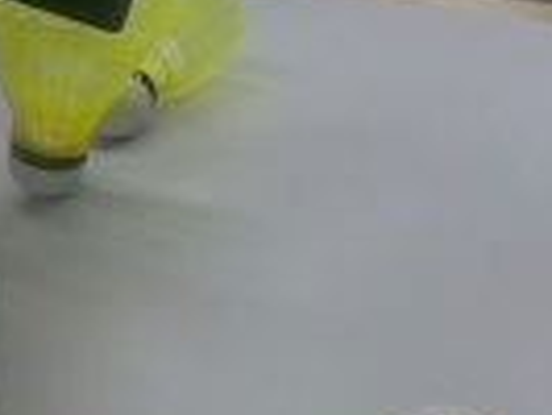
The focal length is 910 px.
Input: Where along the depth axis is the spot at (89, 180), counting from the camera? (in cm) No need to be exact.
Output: 33
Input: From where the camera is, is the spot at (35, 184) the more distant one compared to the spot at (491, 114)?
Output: No.
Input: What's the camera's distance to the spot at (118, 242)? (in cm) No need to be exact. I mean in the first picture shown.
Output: 29
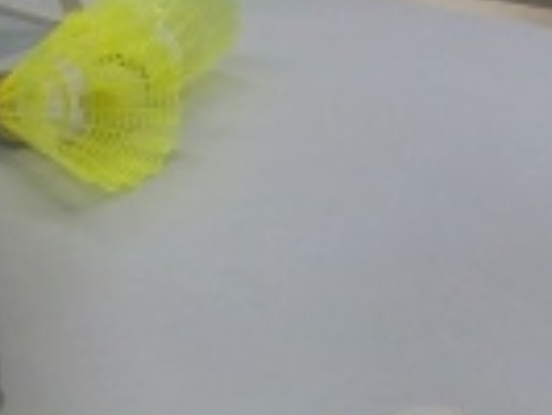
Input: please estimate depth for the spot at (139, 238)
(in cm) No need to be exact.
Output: 29
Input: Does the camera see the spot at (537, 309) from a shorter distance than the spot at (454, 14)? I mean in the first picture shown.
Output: Yes.
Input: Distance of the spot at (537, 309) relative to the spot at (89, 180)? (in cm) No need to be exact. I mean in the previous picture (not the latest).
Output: 17
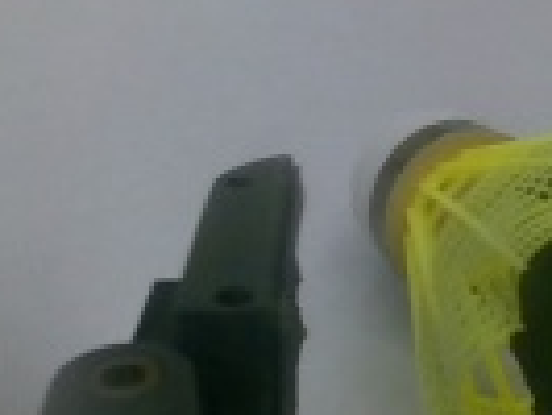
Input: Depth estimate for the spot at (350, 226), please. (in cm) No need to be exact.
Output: 16
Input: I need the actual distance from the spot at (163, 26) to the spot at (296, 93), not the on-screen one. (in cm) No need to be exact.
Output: 4
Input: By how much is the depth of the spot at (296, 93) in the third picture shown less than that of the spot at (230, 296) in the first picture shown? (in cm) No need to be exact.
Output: 8
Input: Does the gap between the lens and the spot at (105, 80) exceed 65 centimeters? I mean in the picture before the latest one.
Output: No.
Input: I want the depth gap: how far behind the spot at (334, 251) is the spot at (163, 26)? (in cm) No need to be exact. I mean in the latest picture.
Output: 5
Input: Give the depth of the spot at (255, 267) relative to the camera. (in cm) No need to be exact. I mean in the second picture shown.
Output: 27
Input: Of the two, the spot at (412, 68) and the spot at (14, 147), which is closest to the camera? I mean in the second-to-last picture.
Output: spot at (14, 147)
